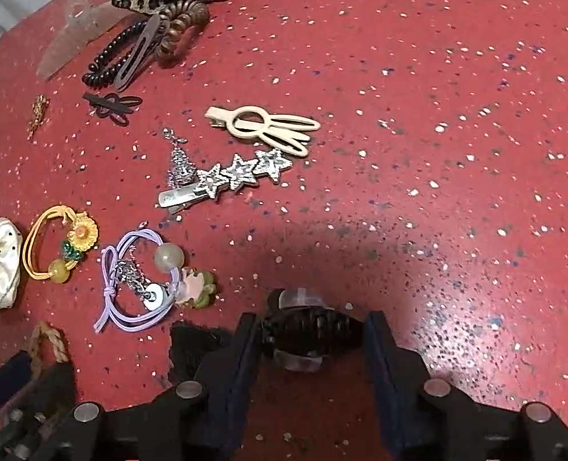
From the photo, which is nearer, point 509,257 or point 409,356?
point 409,356

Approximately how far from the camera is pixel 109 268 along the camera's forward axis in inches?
6.70

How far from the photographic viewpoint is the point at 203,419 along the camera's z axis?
0.067m

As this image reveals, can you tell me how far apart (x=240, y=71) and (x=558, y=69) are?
0.182m

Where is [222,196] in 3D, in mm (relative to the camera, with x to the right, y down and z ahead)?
(-29, -16, 162)

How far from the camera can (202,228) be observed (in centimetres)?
16.1

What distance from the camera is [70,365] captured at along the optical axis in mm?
163

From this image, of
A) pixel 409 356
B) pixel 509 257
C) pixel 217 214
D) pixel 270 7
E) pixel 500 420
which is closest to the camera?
pixel 500 420

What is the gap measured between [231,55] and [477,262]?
17.2 centimetres

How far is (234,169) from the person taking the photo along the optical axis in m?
0.155

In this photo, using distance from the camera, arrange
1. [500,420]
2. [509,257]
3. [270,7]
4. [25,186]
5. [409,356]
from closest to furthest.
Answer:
[500,420]
[409,356]
[509,257]
[270,7]
[25,186]

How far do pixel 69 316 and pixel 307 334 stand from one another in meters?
0.143

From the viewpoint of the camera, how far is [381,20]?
170 mm

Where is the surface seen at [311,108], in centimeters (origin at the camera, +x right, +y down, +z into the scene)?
(1.3, -5.9, 16.3)

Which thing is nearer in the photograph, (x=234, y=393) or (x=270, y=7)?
(x=234, y=393)

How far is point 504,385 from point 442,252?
0.061 metres

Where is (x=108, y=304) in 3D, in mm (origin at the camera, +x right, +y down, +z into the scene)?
(-87, 36, 157)

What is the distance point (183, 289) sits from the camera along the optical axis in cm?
14.5

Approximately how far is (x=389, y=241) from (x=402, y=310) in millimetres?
28

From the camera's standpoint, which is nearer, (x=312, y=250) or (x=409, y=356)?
(x=409, y=356)

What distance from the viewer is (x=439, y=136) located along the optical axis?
14.3cm

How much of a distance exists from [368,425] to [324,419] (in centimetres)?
1.7

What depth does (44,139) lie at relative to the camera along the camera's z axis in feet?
0.741
